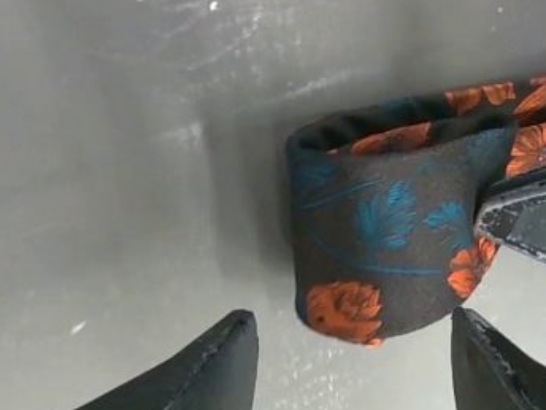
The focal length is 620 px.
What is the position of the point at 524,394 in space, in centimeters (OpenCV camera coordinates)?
(3.7, 2.8, 8.7)

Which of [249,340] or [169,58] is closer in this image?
[249,340]

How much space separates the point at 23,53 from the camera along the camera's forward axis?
14.8 centimetres

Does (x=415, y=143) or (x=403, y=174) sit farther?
(x=415, y=143)

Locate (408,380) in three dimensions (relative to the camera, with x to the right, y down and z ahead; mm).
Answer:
(55, 71, 243)

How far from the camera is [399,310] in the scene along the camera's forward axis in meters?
0.168

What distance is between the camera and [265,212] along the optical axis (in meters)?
0.188

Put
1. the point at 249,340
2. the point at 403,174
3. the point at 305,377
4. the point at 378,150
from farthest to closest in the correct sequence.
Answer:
the point at 305,377 > the point at 378,150 > the point at 403,174 > the point at 249,340

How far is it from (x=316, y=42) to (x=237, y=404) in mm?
104

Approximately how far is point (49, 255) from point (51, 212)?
1.1cm

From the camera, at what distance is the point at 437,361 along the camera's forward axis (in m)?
0.247

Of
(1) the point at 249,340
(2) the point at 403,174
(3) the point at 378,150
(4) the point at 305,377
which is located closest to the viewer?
(1) the point at 249,340

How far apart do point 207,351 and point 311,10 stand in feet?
0.341

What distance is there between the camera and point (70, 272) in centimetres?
16.7

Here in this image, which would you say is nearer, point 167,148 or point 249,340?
point 249,340

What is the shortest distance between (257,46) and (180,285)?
70 millimetres

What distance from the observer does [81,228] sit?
0.165 metres

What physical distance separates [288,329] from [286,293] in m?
0.014

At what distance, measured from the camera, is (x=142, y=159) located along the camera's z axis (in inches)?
6.57

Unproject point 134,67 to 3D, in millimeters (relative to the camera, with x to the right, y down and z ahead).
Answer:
(-33, -33, 159)

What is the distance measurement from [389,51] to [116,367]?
0.407 feet

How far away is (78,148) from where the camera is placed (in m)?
0.159

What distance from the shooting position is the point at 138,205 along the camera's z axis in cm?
17.0
